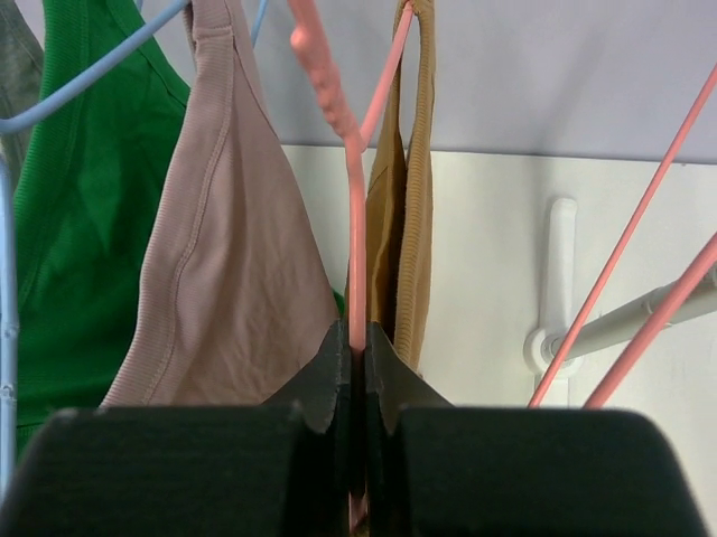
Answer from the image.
Prompt: How much is the distance from the surface at (447, 374) to the surface at (525, 170)? In m, please.
Response: ~0.280m

Prompt: what is distance of the surface at (447, 374) to the camera
In m, please.
Response: ~0.500m

Prompt: Who is nearer to the camera, the surface at (525, 170) or the surface at (84, 406)?
Response: The surface at (84, 406)

Prompt: Tell me the distance from the viewpoint to the surface at (109, 30). In m, please.
Response: ~0.245m

Prompt: How distant is the surface at (565, 94) from the surface at (109, 30)? In m, please.
Response: ~0.417m

